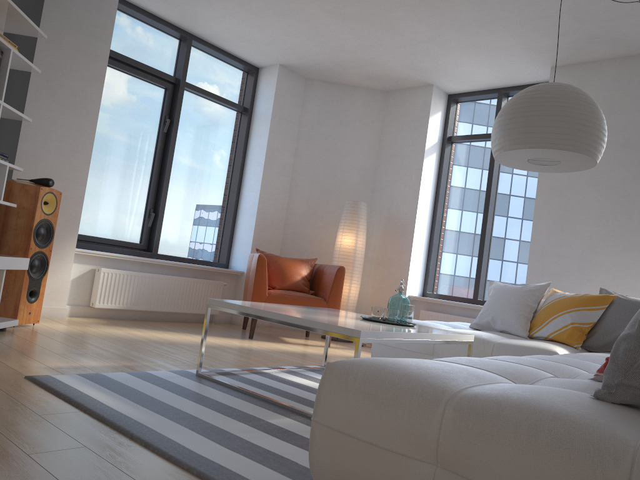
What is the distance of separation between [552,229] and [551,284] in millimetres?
520

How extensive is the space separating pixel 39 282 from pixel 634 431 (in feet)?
12.9

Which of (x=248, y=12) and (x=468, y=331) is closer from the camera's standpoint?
(x=468, y=331)

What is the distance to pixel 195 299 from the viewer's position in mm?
5724

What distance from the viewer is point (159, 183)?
227 inches

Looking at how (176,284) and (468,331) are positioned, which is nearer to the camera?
(468,331)

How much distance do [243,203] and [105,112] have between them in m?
1.78

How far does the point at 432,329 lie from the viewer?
10.5 feet

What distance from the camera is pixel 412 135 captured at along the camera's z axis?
6.38 m

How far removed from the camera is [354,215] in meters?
6.10

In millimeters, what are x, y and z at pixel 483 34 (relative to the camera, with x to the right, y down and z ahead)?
(1456, -1835, 4938)

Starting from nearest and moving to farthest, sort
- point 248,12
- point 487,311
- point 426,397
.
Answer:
point 426,397 < point 487,311 < point 248,12

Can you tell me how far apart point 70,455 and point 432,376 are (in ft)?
3.69

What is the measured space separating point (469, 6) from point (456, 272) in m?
2.89

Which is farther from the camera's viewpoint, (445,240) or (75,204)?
(445,240)

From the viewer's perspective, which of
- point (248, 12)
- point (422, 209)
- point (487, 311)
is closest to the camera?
point (487, 311)

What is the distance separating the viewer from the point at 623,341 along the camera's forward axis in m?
1.45

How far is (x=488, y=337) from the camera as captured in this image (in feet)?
11.9

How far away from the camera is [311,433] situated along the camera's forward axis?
1603 millimetres

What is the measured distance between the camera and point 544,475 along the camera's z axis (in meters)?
1.17

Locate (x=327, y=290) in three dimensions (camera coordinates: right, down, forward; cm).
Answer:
(7, 49, 537)

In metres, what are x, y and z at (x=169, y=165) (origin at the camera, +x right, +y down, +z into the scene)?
(-1.56, -0.77, 5.74)

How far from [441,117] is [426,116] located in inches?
10.5
